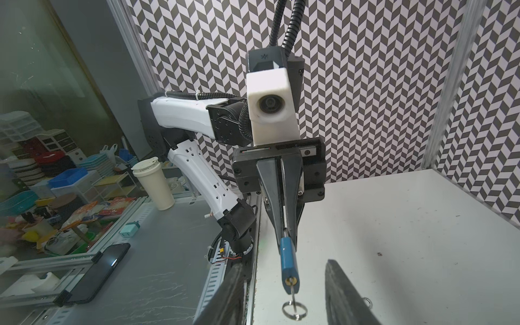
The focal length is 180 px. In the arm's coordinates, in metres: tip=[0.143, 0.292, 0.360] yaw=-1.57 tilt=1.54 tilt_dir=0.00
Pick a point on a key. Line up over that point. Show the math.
Key: at (291, 281)
Going straight down, the gripper lands: below the picture
Gap right in the picture ≈ 0.006 m
Gap up in the picture ≈ 0.011 m
Picture right, in the arm's axes = (cos(yaw), sin(yaw)) = (cos(-1.57), sin(-1.57)) = (0.001, -1.000)
Picture up, in the arm's axes = (-sin(yaw), cos(yaw)) = (1.000, 0.001)
Move = gap right · picture right + gap up · picture up = 0.006 · (0.001, -1.000) + 0.011 · (1.000, 0.001) = (0.011, -0.006) m
Target = tip + move = (0.143, 0.292) + (0.011, -0.006) = (0.154, 0.286) m
Distance to move = √(0.011² + (-0.006)²) = 0.013 m
Lined up before moving (within 0.02 m)? 0.013 < 0.02, so yes
